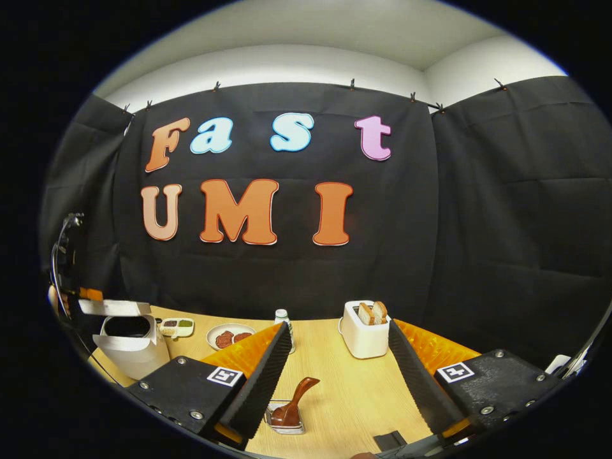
What is the distance between the camera and point (454, 238) in m? Format: JSON
Answer:
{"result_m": 0.747}
How far does the camera sit from point (203, 147) in m? Format: JSON
Answer:
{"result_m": 0.820}
In this picture, how far from the camera is point (318, 284) in m? Format: JSON
Answer:
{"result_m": 0.859}
